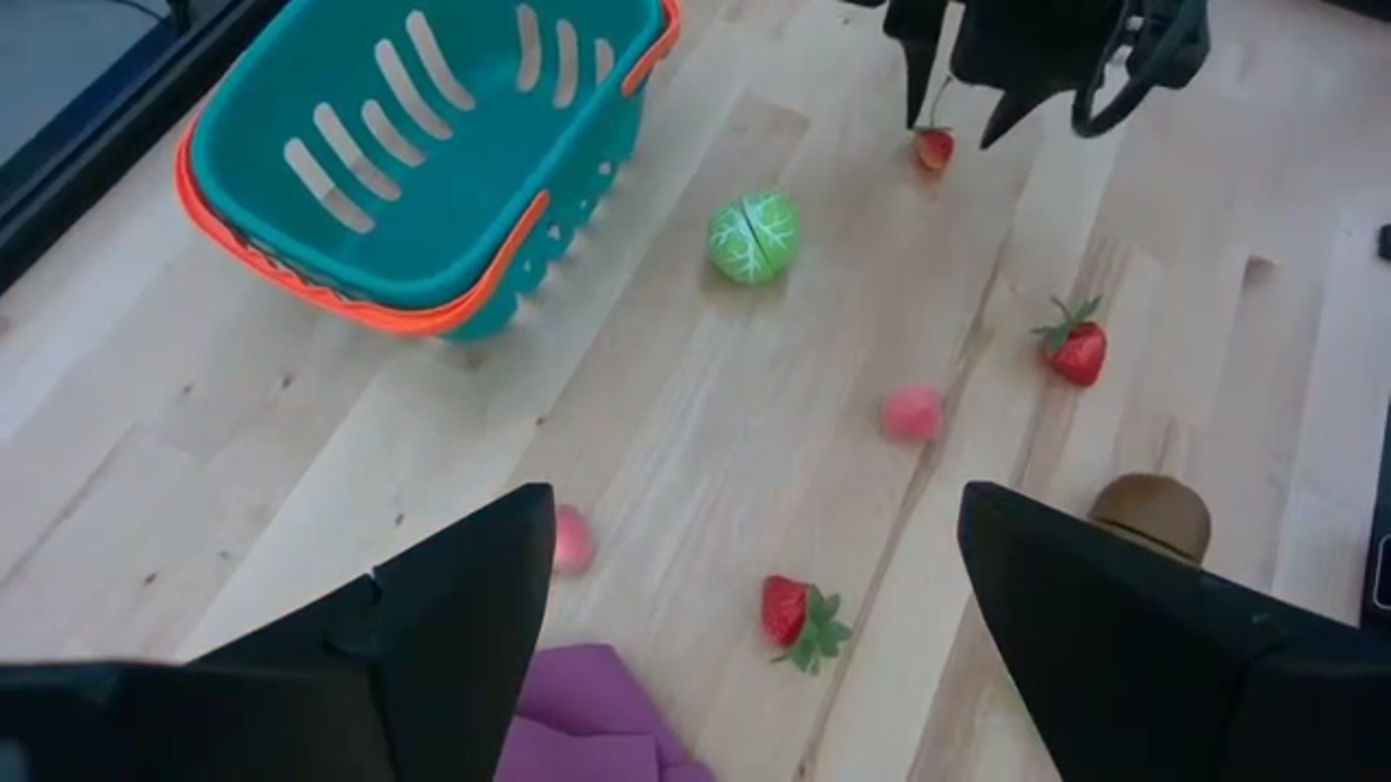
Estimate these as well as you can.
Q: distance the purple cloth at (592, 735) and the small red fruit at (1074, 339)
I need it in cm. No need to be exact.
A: About 31 cm.
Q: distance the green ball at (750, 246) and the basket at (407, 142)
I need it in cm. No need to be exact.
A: About 22 cm.
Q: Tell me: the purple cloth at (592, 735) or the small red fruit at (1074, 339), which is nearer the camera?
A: The purple cloth is nearer the lens.
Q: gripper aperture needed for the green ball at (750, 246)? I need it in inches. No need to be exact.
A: Around 2 in across.
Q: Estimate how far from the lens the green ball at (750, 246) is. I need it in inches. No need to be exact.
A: Estimated at 15 in.
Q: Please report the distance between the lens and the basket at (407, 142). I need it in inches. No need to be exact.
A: About 17 in.
